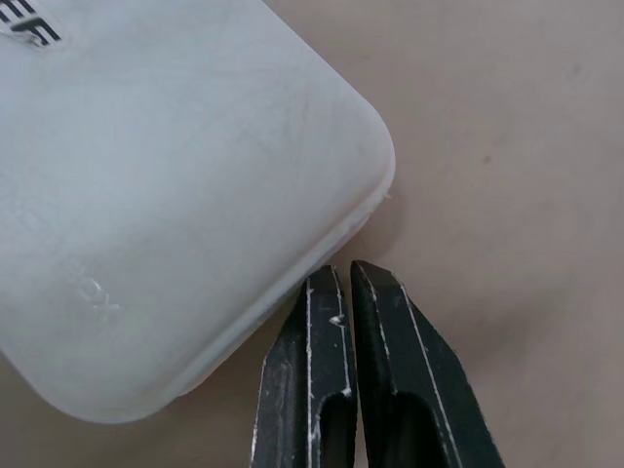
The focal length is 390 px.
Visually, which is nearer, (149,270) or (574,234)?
(149,270)

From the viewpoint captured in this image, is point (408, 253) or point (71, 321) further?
point (408, 253)

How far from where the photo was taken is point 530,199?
114 mm

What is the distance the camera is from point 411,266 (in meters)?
0.103

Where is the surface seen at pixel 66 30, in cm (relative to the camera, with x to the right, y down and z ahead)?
(-5.7, -4.8, 9.0)

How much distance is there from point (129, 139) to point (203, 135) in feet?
0.054

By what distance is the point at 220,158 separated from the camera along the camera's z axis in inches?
3.36

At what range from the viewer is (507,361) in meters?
0.099

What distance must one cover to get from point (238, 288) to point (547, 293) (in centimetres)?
8.5

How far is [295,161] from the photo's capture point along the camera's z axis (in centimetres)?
8.7

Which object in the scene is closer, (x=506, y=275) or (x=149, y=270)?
(x=149, y=270)

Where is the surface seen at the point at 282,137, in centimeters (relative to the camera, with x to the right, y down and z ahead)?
(-0.6, -2.2, 8.8)

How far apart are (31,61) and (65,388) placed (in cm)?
7.3

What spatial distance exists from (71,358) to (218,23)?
83 mm

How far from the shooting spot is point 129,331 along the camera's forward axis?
0.241 ft

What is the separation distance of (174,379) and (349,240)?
0.049 meters

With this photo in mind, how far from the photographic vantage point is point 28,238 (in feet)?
0.251

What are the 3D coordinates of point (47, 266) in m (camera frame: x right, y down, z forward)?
(-0.051, 0.007, 0.075)

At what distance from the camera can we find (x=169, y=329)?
0.244ft

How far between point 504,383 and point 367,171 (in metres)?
0.064

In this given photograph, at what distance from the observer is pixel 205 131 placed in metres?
0.087
